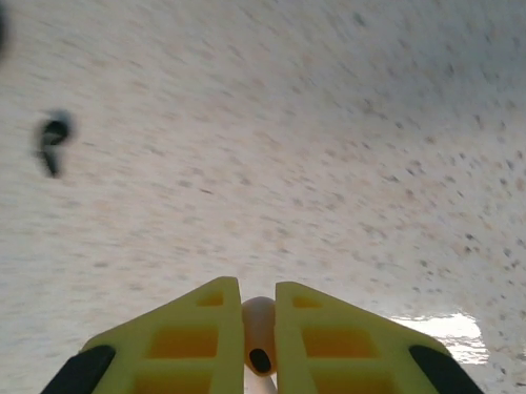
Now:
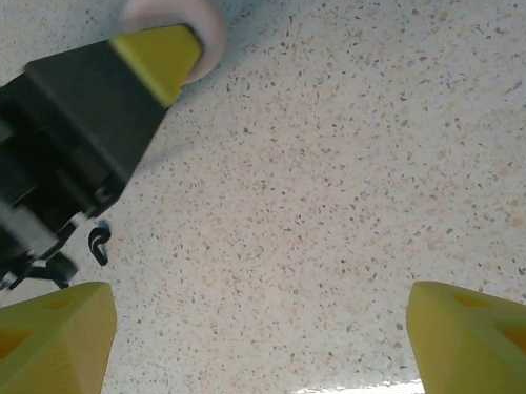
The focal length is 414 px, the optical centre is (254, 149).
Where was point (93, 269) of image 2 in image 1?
[31, 180]
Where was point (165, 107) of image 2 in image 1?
moved
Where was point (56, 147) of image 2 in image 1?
moved
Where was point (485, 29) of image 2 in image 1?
out of view
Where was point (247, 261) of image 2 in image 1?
[311, 211]
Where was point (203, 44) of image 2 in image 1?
moved
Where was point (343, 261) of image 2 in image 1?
[472, 236]
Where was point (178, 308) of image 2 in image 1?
[174, 257]
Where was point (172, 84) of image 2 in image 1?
moved
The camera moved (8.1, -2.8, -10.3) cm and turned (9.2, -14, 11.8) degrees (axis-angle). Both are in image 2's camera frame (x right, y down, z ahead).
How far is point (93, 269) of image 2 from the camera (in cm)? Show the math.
Match in image 1: (31, 180)
Lens distortion: small
Corrected for the turn = (31, 180) rotated by (-9.2, 14, -11.8) degrees = (160, 275)
Disparity in x = 160 - 93 = 67 px
Pixels from centre = 160 - 254 = -94 px
Depth = (focal length * move right - pixels from centre * move ahead) / disparity = (414 * 8.1 - (-94) * (-10.3)) / 67 = (3353.4 - 968.2) / 67 = 2385.2 / 67 = 35.6 cm
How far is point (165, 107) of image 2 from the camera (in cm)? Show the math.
Match in image 1: it moved, so can't triangulate
Depth ~ 16.6 cm
